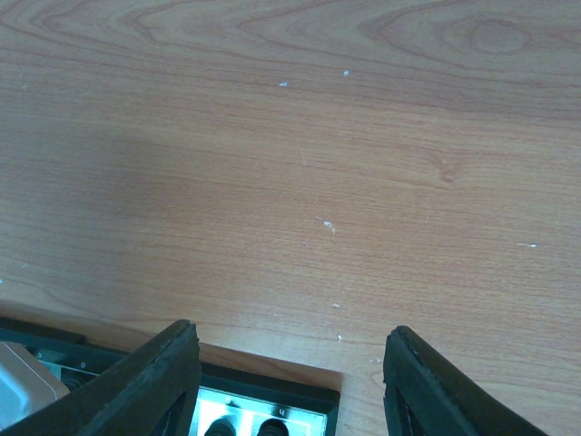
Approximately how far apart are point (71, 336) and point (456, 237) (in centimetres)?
24.5

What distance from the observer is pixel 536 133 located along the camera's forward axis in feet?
0.592

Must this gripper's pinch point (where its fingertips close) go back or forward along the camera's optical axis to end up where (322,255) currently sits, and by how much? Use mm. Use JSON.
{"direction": "forward", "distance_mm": 109}

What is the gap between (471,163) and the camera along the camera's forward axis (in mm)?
187

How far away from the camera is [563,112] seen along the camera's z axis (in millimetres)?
178

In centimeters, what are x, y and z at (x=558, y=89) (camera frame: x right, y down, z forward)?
(13.5, -6.5, 17.7)

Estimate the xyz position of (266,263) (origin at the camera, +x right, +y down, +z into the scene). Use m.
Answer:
(-0.015, 0.027, 0.210)

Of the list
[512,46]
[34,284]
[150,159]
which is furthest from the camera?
[34,284]

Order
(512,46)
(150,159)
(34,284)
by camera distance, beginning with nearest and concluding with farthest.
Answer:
(512,46)
(150,159)
(34,284)

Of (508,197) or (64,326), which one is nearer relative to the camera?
(508,197)

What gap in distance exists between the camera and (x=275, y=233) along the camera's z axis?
0.683 ft

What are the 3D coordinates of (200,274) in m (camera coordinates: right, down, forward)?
(-0.056, 0.035, 0.218)

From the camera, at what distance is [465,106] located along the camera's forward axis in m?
0.186

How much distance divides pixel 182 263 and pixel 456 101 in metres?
0.182

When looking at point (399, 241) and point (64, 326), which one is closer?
point (399, 241)

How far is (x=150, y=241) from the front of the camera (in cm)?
22.3

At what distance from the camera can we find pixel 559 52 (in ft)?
0.579

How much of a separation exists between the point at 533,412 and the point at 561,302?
62 millimetres

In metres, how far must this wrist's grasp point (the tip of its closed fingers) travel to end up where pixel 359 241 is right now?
0.113

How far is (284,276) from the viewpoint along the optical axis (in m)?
0.209

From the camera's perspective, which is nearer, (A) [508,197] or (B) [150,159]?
(A) [508,197]

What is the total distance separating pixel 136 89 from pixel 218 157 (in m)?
0.068

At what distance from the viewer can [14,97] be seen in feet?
0.769

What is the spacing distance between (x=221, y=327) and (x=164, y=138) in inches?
4.76

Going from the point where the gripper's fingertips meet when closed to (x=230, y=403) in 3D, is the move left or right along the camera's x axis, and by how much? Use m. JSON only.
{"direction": "left", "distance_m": 0.036}

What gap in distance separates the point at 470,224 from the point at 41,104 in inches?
10.82

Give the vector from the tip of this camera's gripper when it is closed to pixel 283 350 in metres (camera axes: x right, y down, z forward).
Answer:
(-0.005, 0.045, 0.116)
